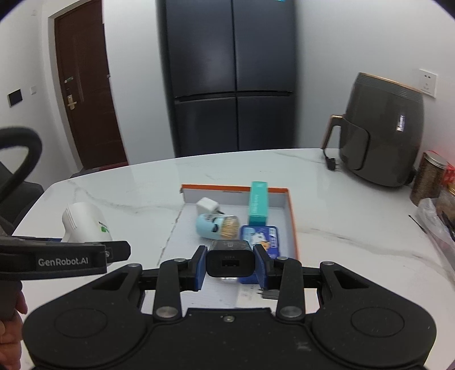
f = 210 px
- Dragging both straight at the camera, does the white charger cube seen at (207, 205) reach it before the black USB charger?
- no
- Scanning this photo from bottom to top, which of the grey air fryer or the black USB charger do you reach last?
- the grey air fryer
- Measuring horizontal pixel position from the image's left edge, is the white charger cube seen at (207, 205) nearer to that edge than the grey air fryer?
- yes
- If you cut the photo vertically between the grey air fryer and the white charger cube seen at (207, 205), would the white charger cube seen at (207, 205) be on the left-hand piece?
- yes
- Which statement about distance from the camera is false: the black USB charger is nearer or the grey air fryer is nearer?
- the grey air fryer is nearer
